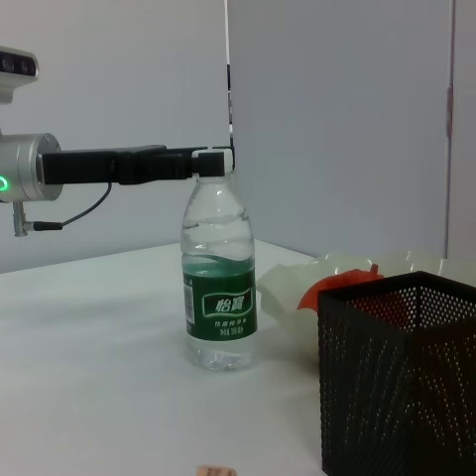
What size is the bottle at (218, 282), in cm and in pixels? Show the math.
Physical size ≈ 15.5 cm
Edges: (215, 178), (222, 370)
Size in the image = √((222 − 215)² + (370 − 178)²) = 192 px
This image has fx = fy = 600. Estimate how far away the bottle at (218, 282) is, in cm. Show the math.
Depth = focal length × physical size ÷ size in the image = 600 × 15.5 ÷ 192 = 48.4 cm
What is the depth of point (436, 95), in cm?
59.9
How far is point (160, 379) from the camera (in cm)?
48.6
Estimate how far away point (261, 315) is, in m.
0.613
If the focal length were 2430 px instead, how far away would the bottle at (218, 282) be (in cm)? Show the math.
Depth = focal length × physical size ÷ size in the image = 2430 × 15.5 ÷ 192 = 196.2 cm
